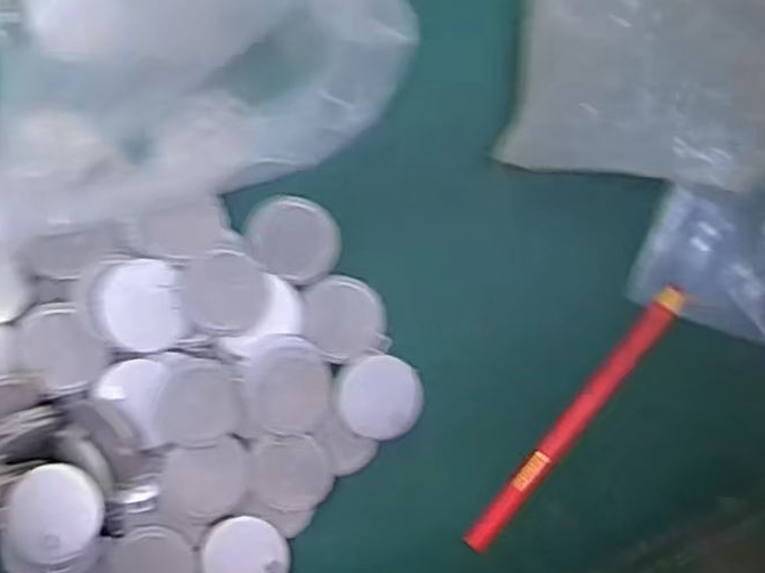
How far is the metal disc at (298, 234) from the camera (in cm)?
36.6
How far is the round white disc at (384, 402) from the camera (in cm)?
37.1
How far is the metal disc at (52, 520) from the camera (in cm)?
34.7
